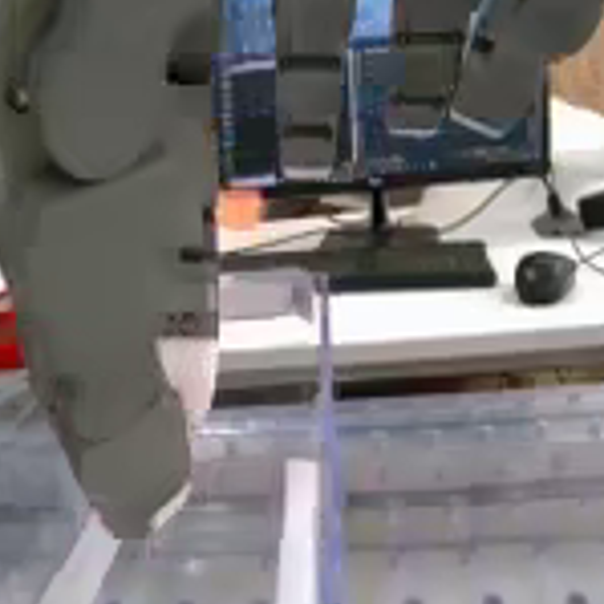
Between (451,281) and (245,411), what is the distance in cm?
49.3

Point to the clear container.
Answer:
(326, 508)

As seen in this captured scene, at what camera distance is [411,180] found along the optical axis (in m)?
0.913

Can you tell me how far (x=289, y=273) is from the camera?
0.879 ft

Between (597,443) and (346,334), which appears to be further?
(346,334)

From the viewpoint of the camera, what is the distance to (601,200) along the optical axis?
90.8 cm

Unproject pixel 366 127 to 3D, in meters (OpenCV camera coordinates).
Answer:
(0.106, -0.216, 0.922)

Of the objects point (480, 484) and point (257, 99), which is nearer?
point (480, 484)

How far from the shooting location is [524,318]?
1.997ft

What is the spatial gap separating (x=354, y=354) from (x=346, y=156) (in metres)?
0.414

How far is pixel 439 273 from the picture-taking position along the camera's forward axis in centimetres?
73.1

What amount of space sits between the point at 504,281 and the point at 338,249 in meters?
0.262

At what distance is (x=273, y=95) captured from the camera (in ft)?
3.114

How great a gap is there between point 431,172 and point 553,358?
15.30 inches

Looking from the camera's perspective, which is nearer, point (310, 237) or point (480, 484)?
point (480, 484)

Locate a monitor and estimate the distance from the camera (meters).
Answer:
(245, 123), 0.958 meters

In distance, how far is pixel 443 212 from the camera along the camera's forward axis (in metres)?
1.144

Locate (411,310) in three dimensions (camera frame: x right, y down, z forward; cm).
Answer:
(13.0, 0.7, 66.7)

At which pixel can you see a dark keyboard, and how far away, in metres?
[366, 265], 0.790 metres

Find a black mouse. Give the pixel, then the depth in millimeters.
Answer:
(545,277), 636 millimeters

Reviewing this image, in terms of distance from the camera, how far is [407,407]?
0.962ft
